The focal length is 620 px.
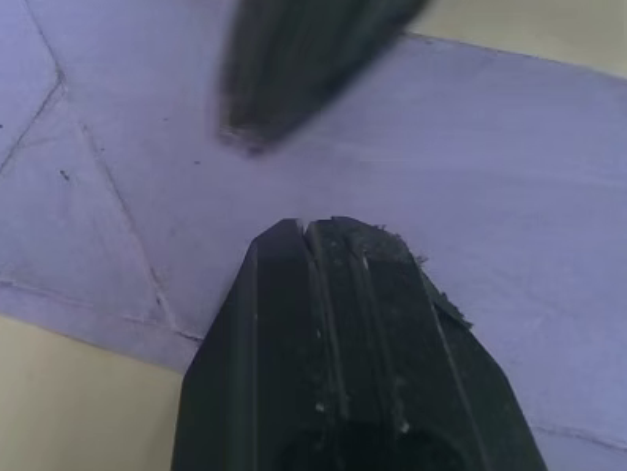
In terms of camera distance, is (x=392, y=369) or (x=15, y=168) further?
(x=15, y=168)

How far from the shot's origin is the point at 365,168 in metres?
0.103

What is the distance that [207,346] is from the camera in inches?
2.98

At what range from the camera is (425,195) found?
10.3 centimetres

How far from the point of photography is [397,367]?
0.063 meters

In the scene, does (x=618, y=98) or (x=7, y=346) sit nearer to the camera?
(x=7, y=346)

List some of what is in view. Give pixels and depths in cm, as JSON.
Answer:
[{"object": "creased paper", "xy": [3, 146], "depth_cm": 9.6}]

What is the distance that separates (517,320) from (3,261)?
0.252 feet

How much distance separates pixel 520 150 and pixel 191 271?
0.199 feet

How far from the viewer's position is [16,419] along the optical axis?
85mm

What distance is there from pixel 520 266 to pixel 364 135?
33 millimetres

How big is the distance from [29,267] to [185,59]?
0.045 meters

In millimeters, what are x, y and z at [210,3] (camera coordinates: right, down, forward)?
(-19, -44, 114)

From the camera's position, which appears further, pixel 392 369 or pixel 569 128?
pixel 569 128

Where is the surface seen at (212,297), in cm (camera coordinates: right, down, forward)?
(-1.5, 0.9, 9.0)

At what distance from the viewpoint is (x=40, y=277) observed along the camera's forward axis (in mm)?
90

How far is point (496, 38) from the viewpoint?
0.121 metres

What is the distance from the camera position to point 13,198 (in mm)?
93
